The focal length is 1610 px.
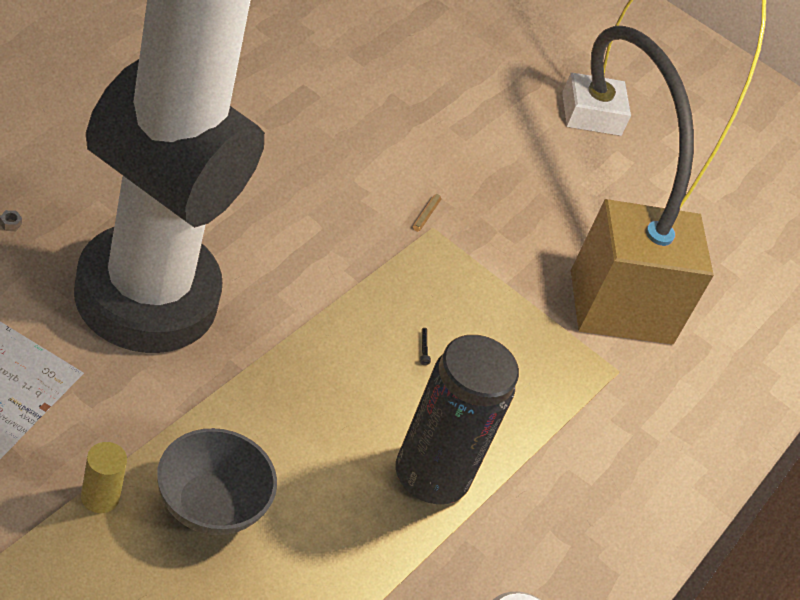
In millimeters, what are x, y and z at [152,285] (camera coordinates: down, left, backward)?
(-12, 196, -1277)

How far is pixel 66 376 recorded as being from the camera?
1.272m

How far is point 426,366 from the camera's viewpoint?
1364mm

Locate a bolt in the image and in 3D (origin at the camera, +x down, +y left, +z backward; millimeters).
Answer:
(425,356), at (48, -22, -1359)

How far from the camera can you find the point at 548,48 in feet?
5.552

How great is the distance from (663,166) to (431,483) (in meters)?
0.517

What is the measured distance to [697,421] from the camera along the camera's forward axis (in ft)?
4.596

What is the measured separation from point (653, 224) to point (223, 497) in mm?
448

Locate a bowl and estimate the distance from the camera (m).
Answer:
(216, 481), 1.234 m

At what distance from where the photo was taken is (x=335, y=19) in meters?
1.639

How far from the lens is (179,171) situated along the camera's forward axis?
1.157 m

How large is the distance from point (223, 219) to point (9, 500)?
0.347 metres

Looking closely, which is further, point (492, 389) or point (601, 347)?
point (601, 347)

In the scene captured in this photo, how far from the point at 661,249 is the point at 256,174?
372 mm

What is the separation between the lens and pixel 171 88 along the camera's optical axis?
1.121m

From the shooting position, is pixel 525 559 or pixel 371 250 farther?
pixel 371 250

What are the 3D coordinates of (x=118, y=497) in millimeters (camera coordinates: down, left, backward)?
(147, 209, -1195)

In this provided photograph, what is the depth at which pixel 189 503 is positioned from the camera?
3.986ft

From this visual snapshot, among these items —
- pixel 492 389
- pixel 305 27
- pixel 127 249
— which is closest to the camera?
pixel 492 389
